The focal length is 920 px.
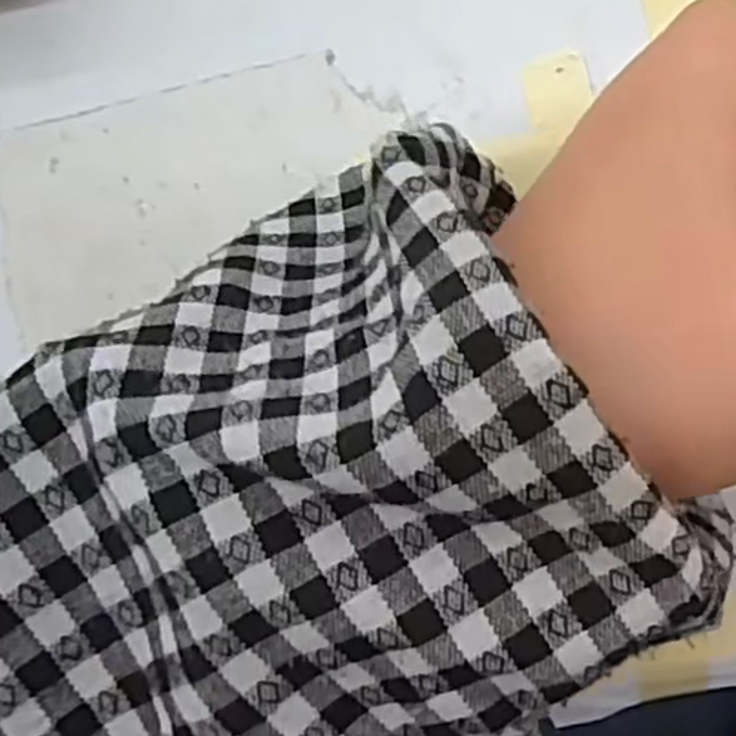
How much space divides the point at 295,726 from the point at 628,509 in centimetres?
5.6

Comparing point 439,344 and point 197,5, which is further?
point 197,5

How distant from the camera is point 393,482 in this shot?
0.116m

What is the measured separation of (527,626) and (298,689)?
0.109ft

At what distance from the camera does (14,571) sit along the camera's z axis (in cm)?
14.4

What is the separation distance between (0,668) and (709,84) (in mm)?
133

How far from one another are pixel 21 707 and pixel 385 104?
0.138 metres

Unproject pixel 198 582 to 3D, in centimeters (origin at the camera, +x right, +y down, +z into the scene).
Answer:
(-2.1, 2.7, 12.8)

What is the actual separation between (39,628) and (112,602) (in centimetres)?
1.0

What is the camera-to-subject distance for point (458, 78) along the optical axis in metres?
0.208

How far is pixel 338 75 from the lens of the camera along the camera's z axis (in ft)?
0.706

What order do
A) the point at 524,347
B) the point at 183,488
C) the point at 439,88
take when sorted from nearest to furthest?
the point at 524,347
the point at 183,488
the point at 439,88

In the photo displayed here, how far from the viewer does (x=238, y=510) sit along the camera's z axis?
0.128 metres

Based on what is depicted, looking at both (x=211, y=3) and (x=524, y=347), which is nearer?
(x=524, y=347)

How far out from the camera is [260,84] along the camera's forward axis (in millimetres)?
221

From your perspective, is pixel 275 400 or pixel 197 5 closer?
pixel 275 400

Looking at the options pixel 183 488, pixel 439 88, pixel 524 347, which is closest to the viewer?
pixel 524 347

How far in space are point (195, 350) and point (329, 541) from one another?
36 millimetres

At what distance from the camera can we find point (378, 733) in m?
0.138

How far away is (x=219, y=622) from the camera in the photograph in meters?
0.129

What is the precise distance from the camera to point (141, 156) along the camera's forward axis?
22.8cm

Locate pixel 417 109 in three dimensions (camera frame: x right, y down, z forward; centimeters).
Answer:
(1.2, -6.1, 21.0)

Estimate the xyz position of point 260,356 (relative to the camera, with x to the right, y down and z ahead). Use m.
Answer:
(-0.015, -0.002, 0.138)
